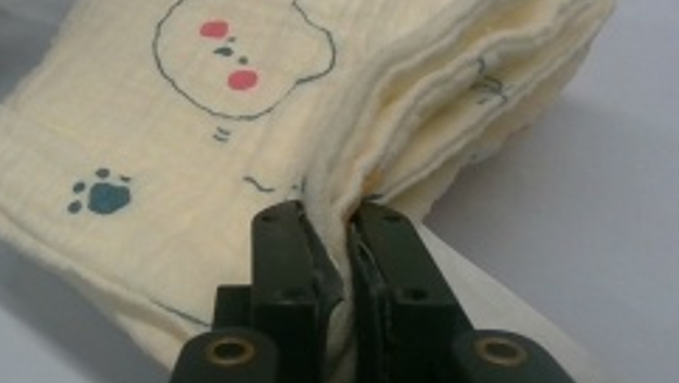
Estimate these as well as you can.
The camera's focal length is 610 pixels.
<question>Tell me whether point 655,353 is closer to the camera than point 457,142. Write 1 for yes and 0 for no.</question>
<answer>0</answer>
<question>Of point 314,342 and point 91,342, which sits deeper in the scene? Tell me briefly.</question>
<answer>Point 91,342, I'd say.</answer>
<question>How far would I have to move to get from point 336,29 to point 91,342 in a straight line? Answer in a sentence.</question>
<answer>The distance is about 10.6 centimeters.</answer>
<question>What distance is point 581,280 from the camera at? Tell me briefly.</question>
<answer>Looks like 16.0 centimeters.</answer>
